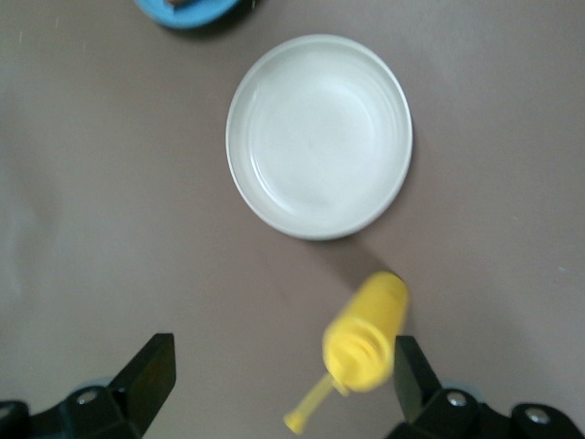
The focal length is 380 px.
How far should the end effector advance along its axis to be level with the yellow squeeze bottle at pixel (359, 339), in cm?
10.1 cm
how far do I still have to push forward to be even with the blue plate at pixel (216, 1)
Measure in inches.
11.2 in
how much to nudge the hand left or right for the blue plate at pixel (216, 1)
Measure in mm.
left by 93 mm
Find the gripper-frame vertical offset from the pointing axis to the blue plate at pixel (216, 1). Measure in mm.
up by 258 mm
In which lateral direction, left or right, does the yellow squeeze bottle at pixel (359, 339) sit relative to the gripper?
right
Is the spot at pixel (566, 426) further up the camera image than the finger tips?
no
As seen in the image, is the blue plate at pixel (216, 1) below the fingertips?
no
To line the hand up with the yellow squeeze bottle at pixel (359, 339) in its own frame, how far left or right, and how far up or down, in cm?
right by 4.6 cm / down by 4.8 cm
